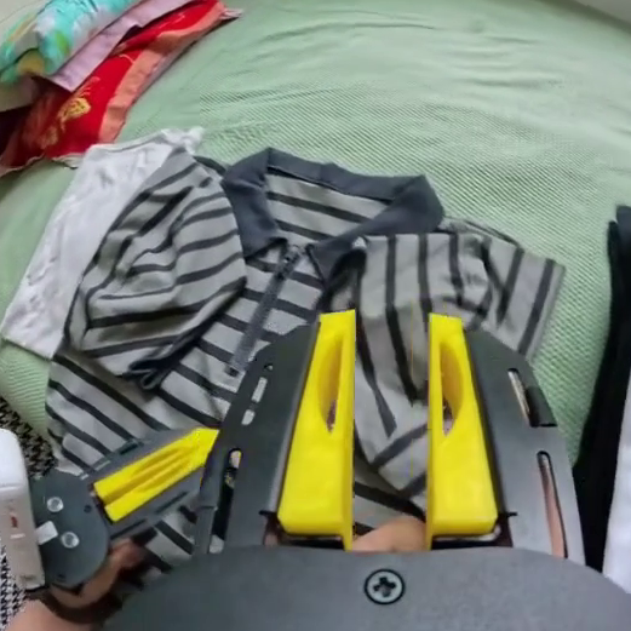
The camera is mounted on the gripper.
The depth of the point at (525, 168) is 13.6in.
The z-distance from the camera to the point at (590, 109) is 15.0in.
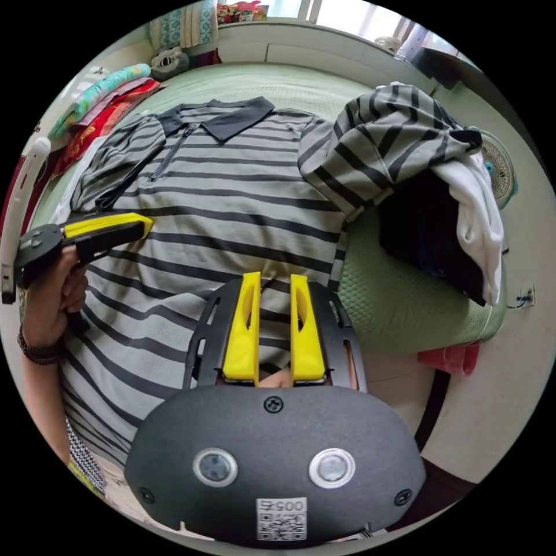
The depth of the point at (256, 165) is 7.2in.
The z-distance from the camera to the point at (220, 170) is 6.9in.
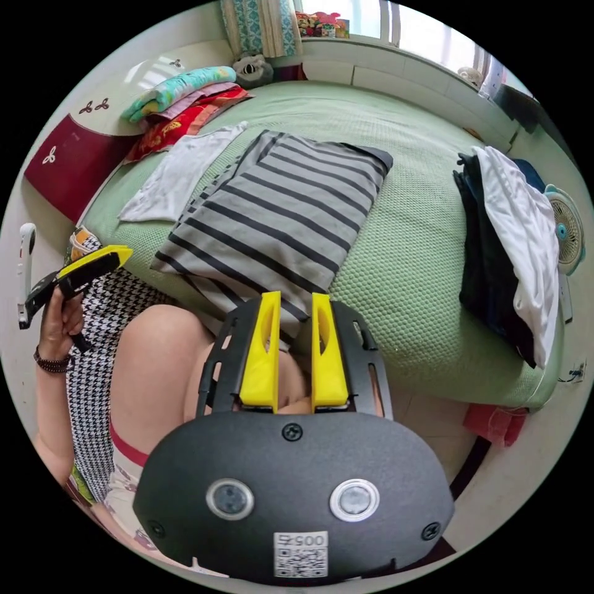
The depth of the point at (247, 294) is 8.5in.
The z-distance from the camera to the point at (441, 246) is 8.3in.
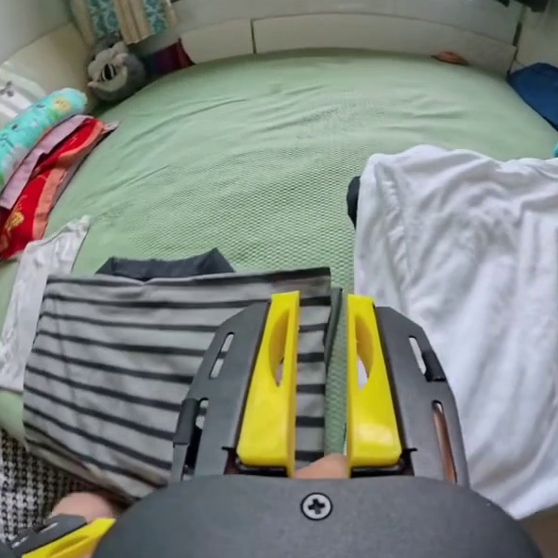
The depth of the point at (260, 138) is 21.2in.
The z-distance from the camera to the point at (366, 179) is 9.1in.
